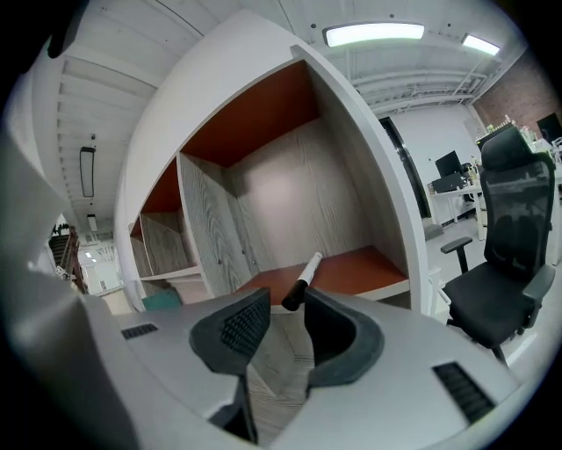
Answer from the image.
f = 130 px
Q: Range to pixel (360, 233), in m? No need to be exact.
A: ~0.21 m
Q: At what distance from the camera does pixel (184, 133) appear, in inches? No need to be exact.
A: ~15 in
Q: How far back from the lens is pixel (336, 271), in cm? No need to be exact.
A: ~17 cm
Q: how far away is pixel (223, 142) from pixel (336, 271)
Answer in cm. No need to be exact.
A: ~29 cm
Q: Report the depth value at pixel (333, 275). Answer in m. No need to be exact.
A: ~0.16 m
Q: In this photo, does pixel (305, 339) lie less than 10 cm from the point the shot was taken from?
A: no
